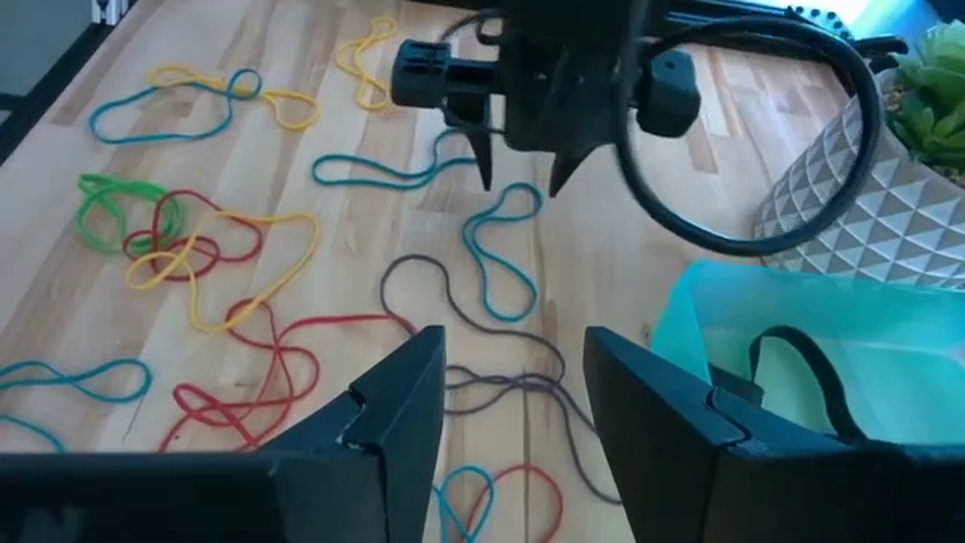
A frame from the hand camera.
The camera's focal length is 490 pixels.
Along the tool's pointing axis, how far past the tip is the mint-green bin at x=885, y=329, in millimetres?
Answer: ~203 millimetres
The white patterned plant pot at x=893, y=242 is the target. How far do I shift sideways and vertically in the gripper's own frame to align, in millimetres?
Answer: right 234 millimetres, down 31 millimetres
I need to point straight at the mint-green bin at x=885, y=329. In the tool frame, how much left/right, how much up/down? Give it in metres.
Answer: right 0.268 metres, down 0.101 metres
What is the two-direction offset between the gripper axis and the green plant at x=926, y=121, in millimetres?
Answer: right 238 millimetres, up 37 millimetres
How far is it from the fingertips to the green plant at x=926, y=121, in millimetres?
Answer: ~305 millimetres
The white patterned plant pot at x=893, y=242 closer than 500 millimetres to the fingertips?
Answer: yes
